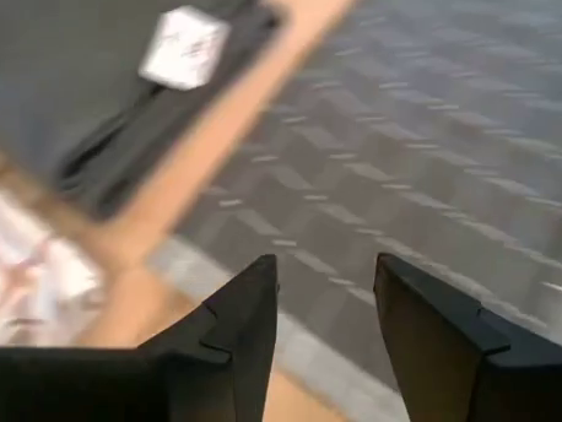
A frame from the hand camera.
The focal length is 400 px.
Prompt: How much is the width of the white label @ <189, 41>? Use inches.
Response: 1.7 in

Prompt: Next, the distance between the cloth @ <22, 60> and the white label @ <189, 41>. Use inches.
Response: 4.9 in

